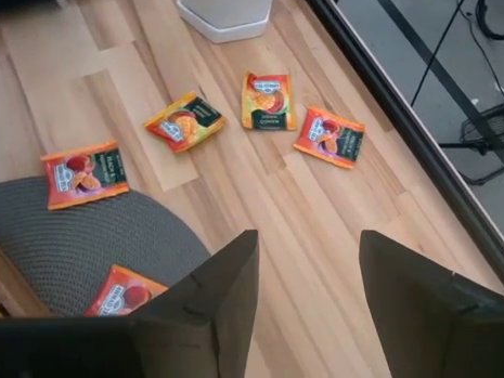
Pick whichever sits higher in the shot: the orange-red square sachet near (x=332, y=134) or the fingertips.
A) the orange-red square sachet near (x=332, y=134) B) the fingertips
A)
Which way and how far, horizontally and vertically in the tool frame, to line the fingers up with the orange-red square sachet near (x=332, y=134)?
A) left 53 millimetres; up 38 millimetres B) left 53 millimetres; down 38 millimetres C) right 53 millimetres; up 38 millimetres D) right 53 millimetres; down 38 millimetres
D)
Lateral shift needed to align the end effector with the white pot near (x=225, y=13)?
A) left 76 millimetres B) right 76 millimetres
A)
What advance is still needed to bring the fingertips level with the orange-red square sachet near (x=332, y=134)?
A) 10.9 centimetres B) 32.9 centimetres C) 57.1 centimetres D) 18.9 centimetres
B)
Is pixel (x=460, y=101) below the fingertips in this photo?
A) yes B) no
B)
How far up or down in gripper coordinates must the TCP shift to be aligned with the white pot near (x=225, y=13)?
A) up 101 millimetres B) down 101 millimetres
A)
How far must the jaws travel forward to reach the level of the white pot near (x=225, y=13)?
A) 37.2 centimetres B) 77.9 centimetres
A)
